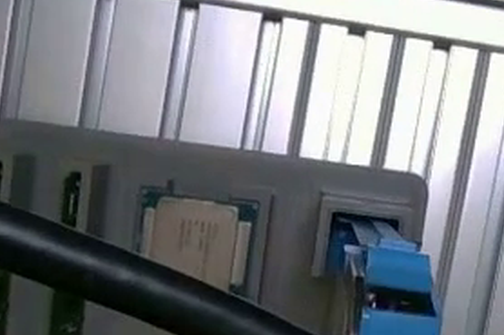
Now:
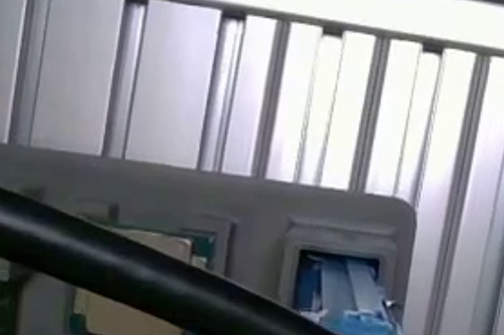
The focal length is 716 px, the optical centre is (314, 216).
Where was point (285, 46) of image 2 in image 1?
[316, 44]
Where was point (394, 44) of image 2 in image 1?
[409, 42]
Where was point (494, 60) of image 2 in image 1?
[493, 56]
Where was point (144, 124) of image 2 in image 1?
[194, 109]
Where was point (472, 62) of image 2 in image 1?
[475, 57]
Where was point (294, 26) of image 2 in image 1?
[324, 27]
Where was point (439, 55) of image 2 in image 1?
[447, 51]
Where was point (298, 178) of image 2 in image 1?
[327, 155]
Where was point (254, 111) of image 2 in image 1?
[290, 99]
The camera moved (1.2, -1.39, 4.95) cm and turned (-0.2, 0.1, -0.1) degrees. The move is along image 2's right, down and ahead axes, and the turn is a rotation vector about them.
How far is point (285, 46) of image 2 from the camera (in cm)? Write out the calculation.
Same point in image 1: (316, 44)
Lens distortion: small
With the camera's turn undone = (316, 44) rotated by (0.2, -0.1, 0.1) degrees = (315, 41)
Disparity in x = 315 - 285 = 30 px
Pixels from centre = 315 - 314 = 1 px
Depth = (focal length · move right - pixels from centre · move ahead) / disparity = (716 · 1.2 - 1 · 4.95) / 30 = (859.2 - 4.95) / 30 = 854.25 / 30 = 28.5 cm
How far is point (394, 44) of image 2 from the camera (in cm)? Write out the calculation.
Same point in image 1: (409, 42)
Lens distortion: small
With the camera's turn undone = (409, 42) rotated by (0.2, -0.1, 0.1) degrees = (408, 40)
Disparity in x = 408 - 394 = 14 px
Pixels from centre = 408 - 314 = 94 px
Depth = (focal length · move right - pixels from centre · move ahead) / disparity = (716 · 1.2 - 94 · 4.95) / 14 = (859.2 - 465.3) / 14 = 393.9 / 14 = 28.1 cm
